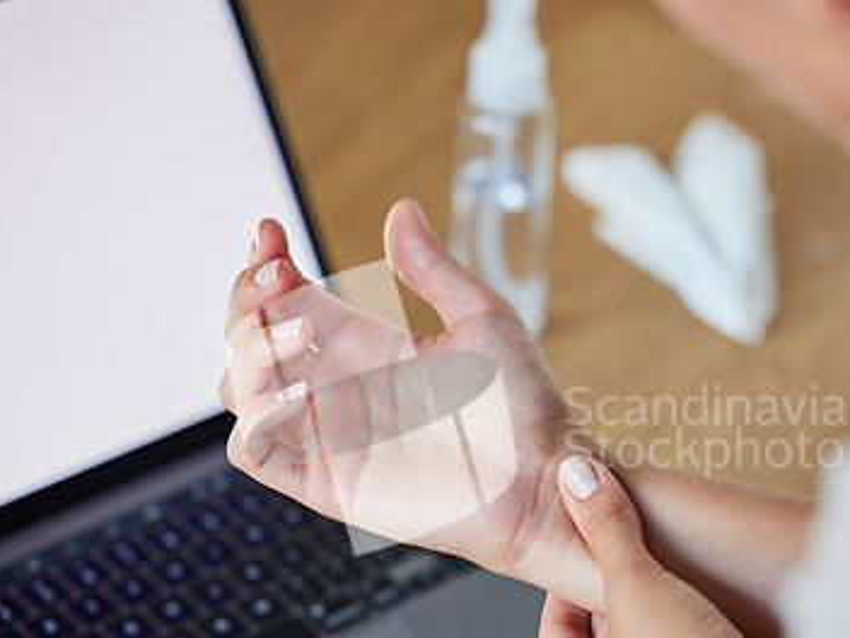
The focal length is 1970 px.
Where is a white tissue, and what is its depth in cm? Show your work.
Pixel: (689, 221)
Opposite edges: (585, 146), (776, 305)
Size in pixels = sqrt((776 - 585)^2 + (305 - 146)^2) = 249 px
Real size: about 12.3 cm
Depth = focal length * real size / size in pixels = 1970 * 12.3 / 249 = 97.3 cm
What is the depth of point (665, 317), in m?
0.947
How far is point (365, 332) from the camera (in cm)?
80.1
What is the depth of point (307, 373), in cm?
78.5
